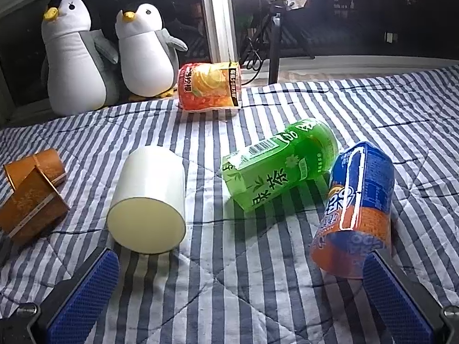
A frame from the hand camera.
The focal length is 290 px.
(1) If the orange snack pack and the green bottle located at (280,169) swapped places, which one would move leftward in the picture, the green bottle located at (280,169) or the orange snack pack?
Solution: the green bottle
(2) If y grows downward from the top of the photo, does the orange snack pack have a smaller y than the green bottle located at (280,169)?
Solution: yes
(3) Does the orange snack pack fail to be farther from the lens than the green bottle located at (280,169)?
Solution: no
(4) If the blue-orange bottle located at (357,210) were dragged vertically to the bottom of the photo, would the bottom-right quarter contain it?
Solution: yes
(5) Turn this picture upside down. Is the orange snack pack then on the left or right of the green bottle located at (280,169)?
Solution: right
(6) If this photo were rotated 360 degrees, which side would the blue-orange bottle located at (357,210) be on, right or left?
Solution: right
